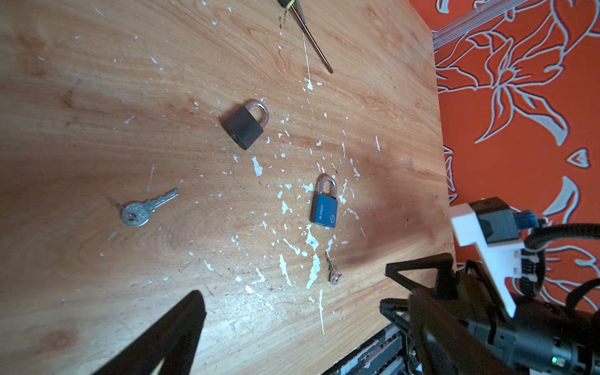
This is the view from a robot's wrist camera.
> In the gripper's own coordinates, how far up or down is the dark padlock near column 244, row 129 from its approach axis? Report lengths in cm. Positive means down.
-3.6
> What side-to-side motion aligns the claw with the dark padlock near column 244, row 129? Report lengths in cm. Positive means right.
-5.8
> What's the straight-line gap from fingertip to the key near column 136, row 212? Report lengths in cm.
14.5
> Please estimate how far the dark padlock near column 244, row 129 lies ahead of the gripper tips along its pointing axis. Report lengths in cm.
14.9
